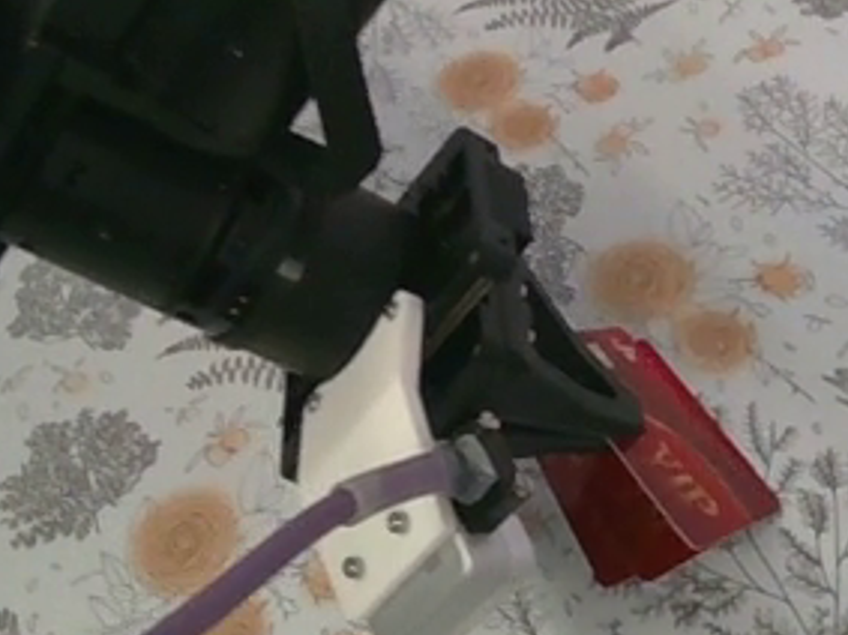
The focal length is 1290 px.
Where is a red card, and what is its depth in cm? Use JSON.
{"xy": [663, 495], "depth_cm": 41.4}
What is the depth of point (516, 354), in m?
0.348
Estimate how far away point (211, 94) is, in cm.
29.6
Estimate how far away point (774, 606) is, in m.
0.403
